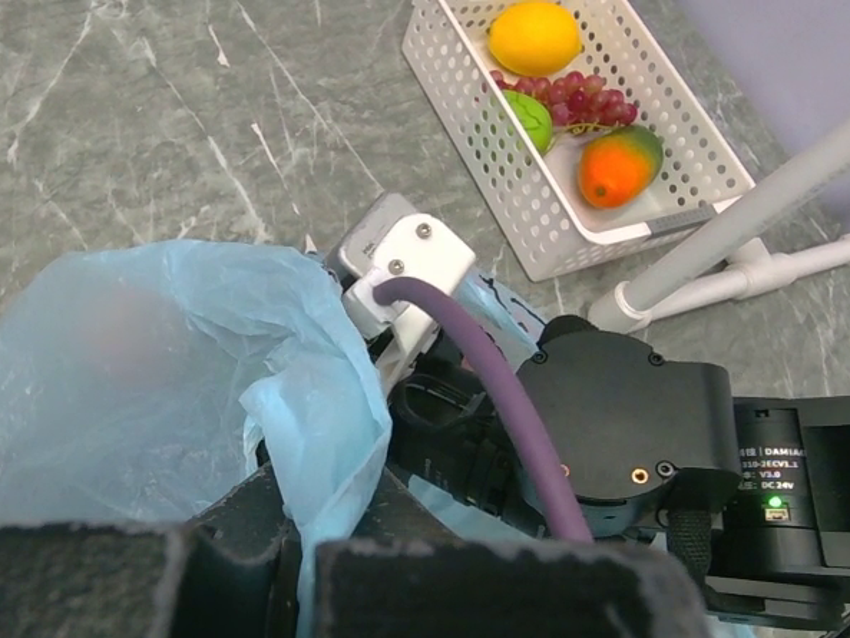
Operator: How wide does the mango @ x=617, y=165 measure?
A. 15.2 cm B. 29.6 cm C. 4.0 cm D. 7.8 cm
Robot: D.
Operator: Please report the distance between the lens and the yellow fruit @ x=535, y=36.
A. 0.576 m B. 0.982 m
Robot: A.
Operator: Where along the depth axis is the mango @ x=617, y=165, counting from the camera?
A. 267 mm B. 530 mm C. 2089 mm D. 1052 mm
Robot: B.
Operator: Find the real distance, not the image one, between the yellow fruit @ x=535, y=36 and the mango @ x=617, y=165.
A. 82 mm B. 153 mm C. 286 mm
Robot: B.
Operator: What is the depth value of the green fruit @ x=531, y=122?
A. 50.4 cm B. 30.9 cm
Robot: A.
